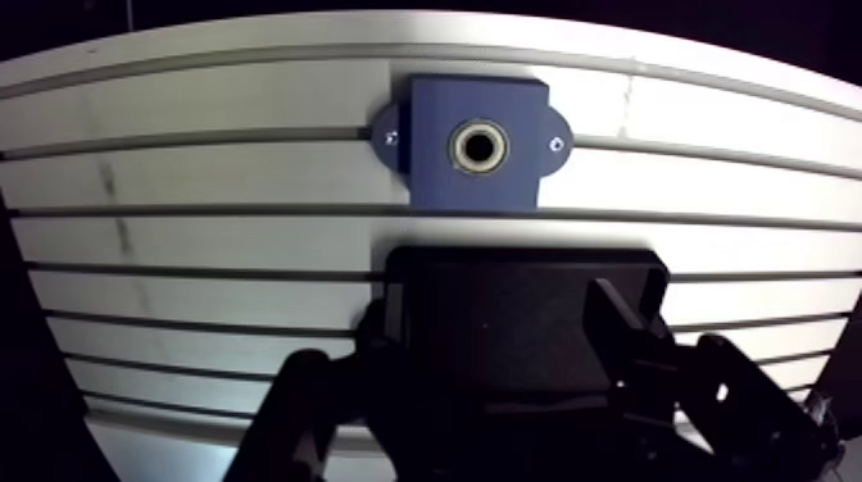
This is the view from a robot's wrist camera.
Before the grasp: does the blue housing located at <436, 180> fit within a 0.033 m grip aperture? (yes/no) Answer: No.
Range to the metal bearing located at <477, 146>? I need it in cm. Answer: 26.6 cm.
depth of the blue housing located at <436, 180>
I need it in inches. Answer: 10.8 in.
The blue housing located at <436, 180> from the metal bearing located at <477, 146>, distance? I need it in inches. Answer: 1.2 in.
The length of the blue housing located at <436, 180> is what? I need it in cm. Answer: 12.0 cm.
